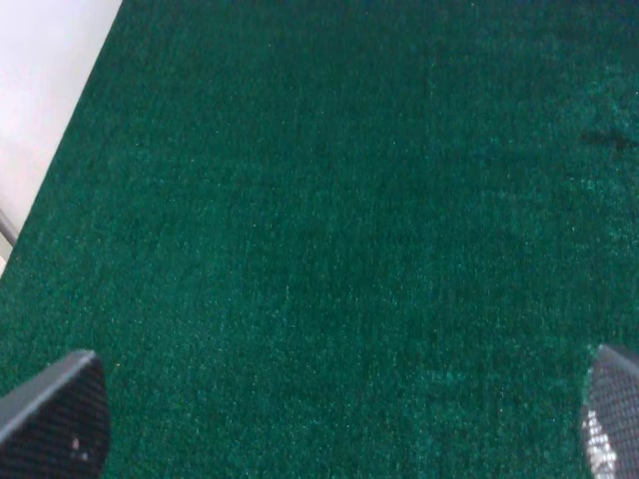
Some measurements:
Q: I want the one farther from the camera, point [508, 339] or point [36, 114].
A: point [36, 114]
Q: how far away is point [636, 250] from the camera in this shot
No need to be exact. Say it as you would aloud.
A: seventeen inches
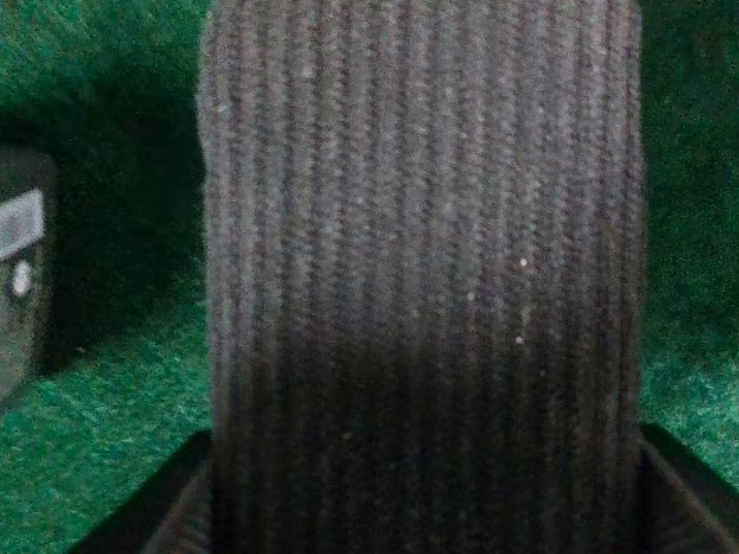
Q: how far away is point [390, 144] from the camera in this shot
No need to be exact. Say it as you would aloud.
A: four inches
